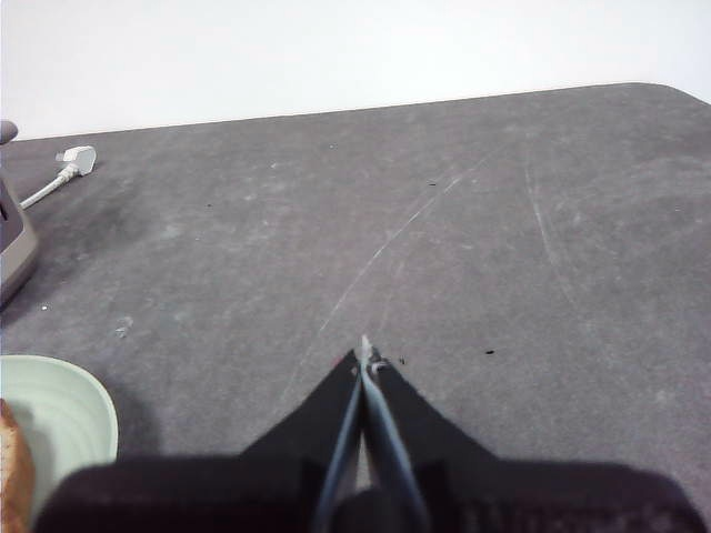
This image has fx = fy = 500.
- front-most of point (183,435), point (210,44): point (183,435)
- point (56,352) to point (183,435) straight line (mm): 131
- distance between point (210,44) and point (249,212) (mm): 340
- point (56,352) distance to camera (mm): 334
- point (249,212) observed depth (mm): 485
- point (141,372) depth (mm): 311
